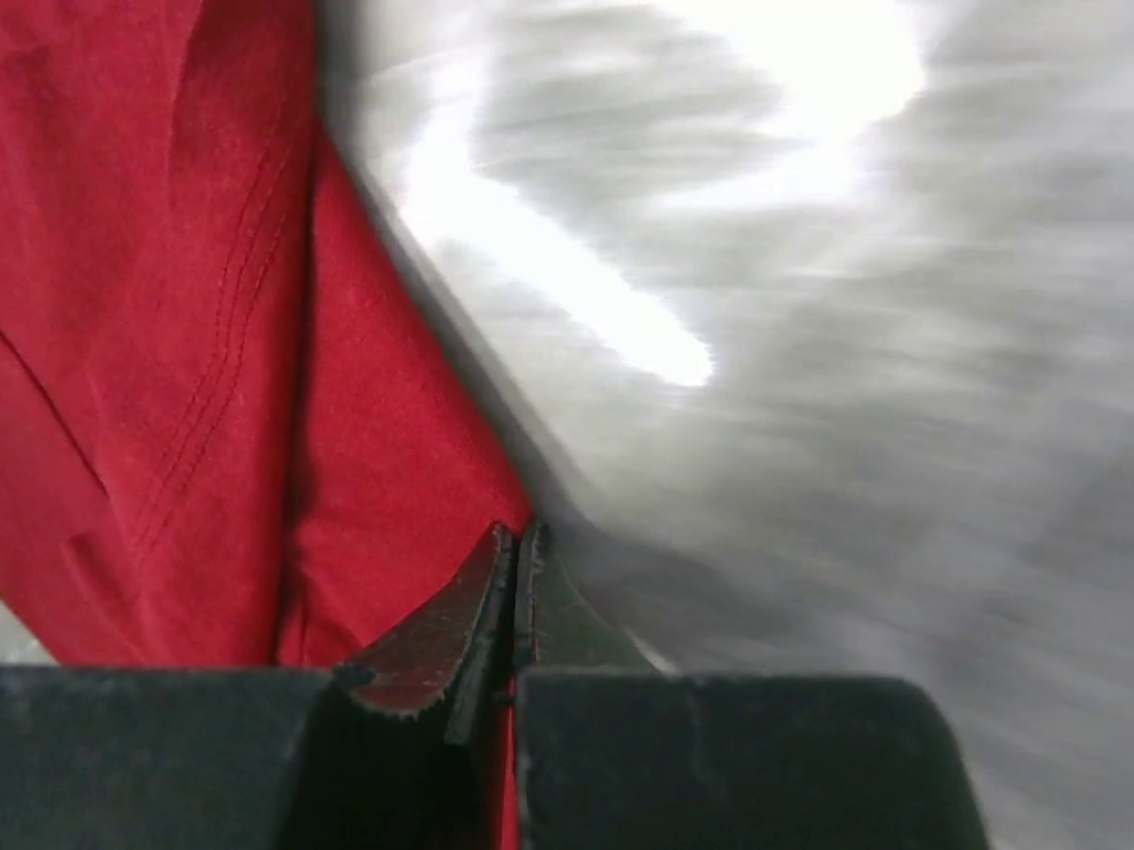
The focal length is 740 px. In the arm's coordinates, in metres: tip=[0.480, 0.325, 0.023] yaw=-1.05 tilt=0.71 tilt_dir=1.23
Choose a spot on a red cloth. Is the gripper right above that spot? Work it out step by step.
Red cloth: at (213, 452)
Going straight down, the gripper lands at: (520, 539)
Offset right in the picture ~ -0.069 m
Offset up in the picture ~ 0.012 m
Picture right, in the arm's axes = (cos(yaw), sin(yaw)) = (cos(-1.05), sin(-1.05)) = (0.498, -0.867)
Picture up, in the arm's axes = (-sin(yaw), cos(yaw)) = (0.867, 0.498)
Move = offset right * picture right + offset up * picture up = -0.069 * (0.498, -0.867) + 0.012 * (0.867, 0.498) = (-0.024, 0.066) m
Target = tip + move = (0.480, 0.325) + (-0.024, 0.066) = (0.456, 0.391) m
Distance to move = sqrt((-0.024)**2 + 0.066**2) = 0.070 m
Lined up (within 0.02 m)? 0.070 >= 0.02, so no
